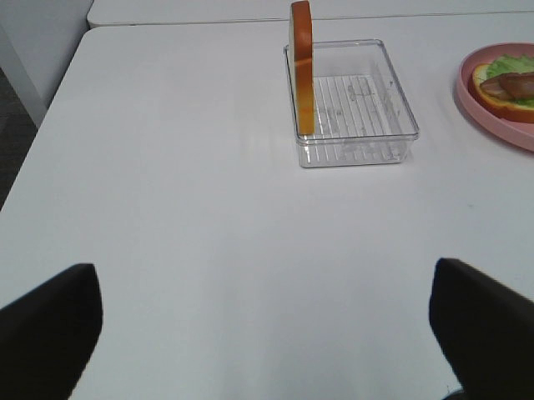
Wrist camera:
> Does the extended centerline of the gripper come within 5 cm of the bread slice at <301, 43>?
[A] Yes
[B] No
B
> How far is it, along the gripper's heading, from the fingertips to the bread slice at <301, 43>?
[A] 17.5 cm
[B] 35.6 cm
B
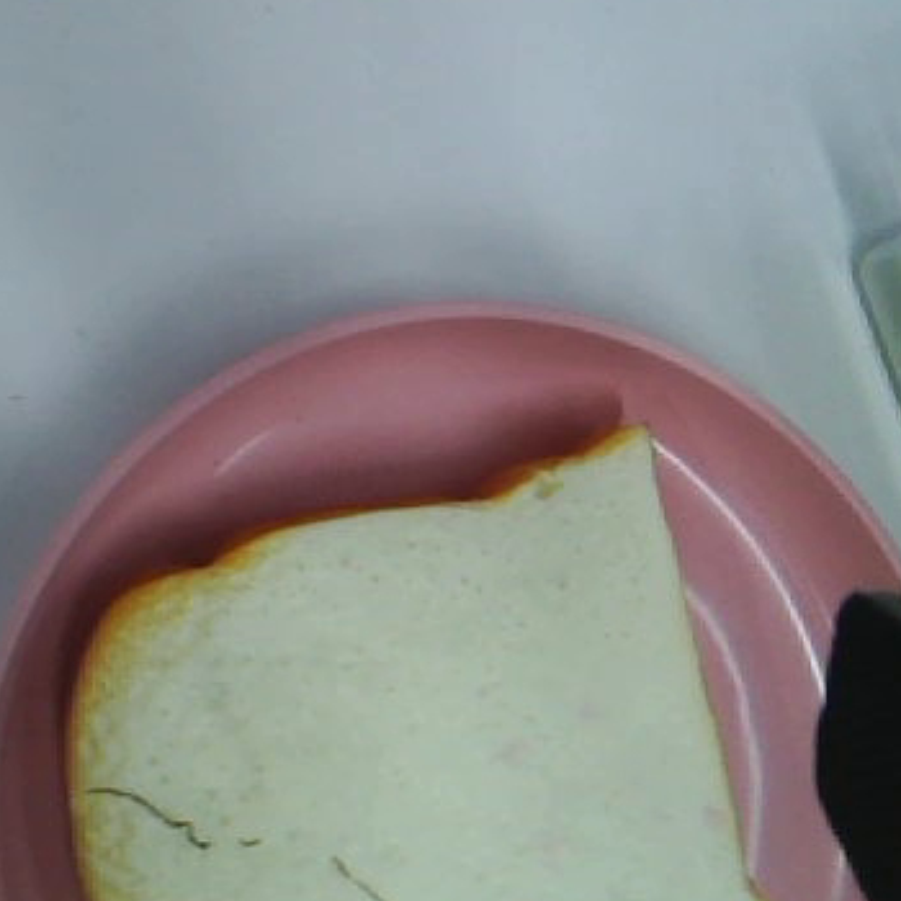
> Does the extended centerline of the gripper come within 4 cm of the bread slice?
[A] No
[B] Yes
A
> How far is it, along the gripper's heading, from the fingertips to the plate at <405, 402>?
[A] 29.5 cm
[B] 14.5 cm
B
